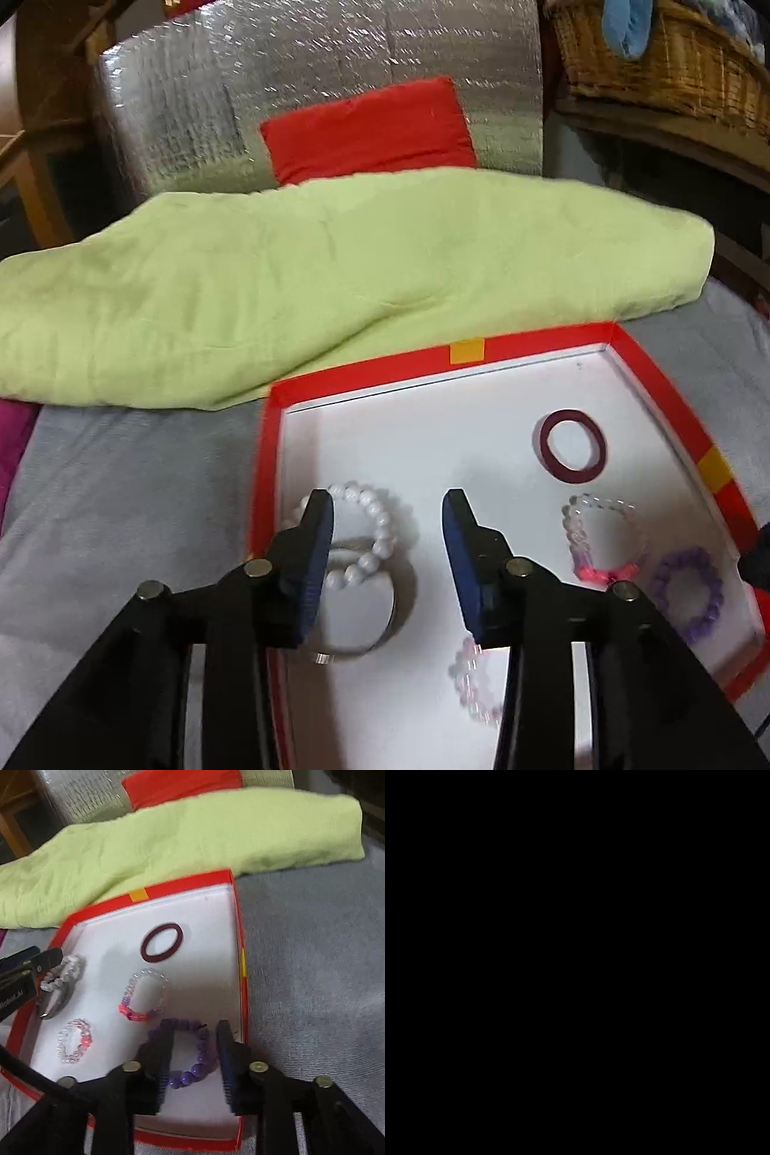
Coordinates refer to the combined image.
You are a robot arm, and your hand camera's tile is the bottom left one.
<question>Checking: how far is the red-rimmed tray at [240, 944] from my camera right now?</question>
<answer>Roughly 17.0cm.</answer>
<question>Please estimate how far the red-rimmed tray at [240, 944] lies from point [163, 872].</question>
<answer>Roughly 18.4cm.</answer>
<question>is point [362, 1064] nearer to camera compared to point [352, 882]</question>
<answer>Yes.</answer>
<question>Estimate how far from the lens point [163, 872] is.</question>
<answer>Roughly 29.2cm.</answer>
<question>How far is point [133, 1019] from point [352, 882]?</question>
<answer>Roughly 31.6cm.</answer>
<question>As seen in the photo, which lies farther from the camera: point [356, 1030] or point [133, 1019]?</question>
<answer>Point [133, 1019].</answer>
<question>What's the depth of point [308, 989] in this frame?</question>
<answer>Roughly 16.3cm.</answer>
